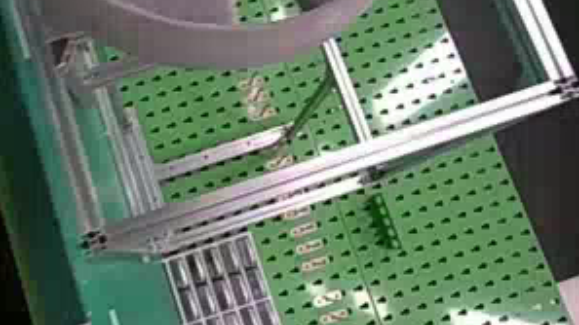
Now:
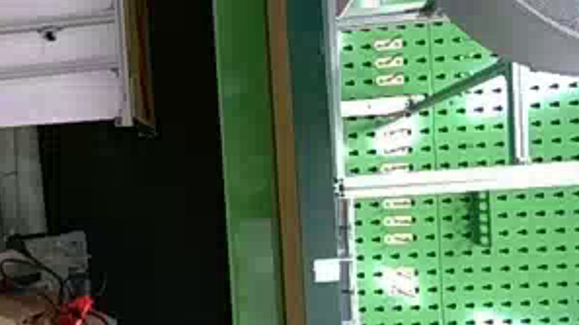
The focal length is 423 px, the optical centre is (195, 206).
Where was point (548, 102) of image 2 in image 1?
[410, 100]
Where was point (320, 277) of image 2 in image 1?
out of view
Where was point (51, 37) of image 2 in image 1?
out of view
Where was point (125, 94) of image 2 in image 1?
out of view
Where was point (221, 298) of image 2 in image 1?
out of view
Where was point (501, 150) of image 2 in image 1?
hidden
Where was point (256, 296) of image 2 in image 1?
out of view
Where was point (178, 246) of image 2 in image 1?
out of view
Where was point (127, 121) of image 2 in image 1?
out of view
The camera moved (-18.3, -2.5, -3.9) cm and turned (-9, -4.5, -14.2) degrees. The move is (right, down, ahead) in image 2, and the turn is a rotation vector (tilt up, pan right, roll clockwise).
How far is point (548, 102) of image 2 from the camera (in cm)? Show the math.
In image 1: (410, 100)
Lens distortion: too large to triangulate
Estimated depth: about 115.4 cm
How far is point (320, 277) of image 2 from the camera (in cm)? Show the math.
In image 1: out of view, so can't triangulate
Estimated depth: about 34.9 cm
